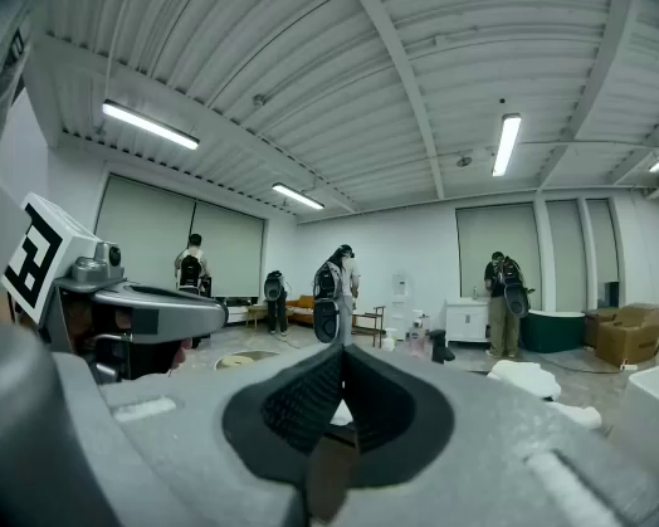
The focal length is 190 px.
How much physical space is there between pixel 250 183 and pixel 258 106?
2.032 meters

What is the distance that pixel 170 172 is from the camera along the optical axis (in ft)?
8.968

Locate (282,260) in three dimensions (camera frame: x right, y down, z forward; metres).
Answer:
(-1.262, -0.062, 5.055)

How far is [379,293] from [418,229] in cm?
155.5

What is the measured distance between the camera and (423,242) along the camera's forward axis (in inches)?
139.30

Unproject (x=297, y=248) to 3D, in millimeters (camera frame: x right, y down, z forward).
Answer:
(-910, -424, 5369)

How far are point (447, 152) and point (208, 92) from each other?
2.993 meters

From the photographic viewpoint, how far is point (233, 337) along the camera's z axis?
3.197 m

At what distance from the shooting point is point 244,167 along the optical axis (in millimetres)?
2875

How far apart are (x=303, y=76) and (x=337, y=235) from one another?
11.751ft

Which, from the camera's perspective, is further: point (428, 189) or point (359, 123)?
point (428, 189)

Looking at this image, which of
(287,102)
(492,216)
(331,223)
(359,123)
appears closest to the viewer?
(287,102)

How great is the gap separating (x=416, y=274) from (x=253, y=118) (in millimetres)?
3659

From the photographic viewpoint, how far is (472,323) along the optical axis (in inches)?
99.14

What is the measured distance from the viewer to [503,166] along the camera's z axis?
5.616 ft

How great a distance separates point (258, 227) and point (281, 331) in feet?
8.456

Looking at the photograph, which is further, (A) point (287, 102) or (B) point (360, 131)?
(B) point (360, 131)

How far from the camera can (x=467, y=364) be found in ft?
6.806

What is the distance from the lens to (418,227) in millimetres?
3619

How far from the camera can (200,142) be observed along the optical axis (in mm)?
2109

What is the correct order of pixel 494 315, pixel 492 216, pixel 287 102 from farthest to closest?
pixel 492 216 → pixel 494 315 → pixel 287 102

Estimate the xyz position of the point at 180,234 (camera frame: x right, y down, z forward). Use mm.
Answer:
(-2956, -530, 3254)

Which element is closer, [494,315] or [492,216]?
[494,315]
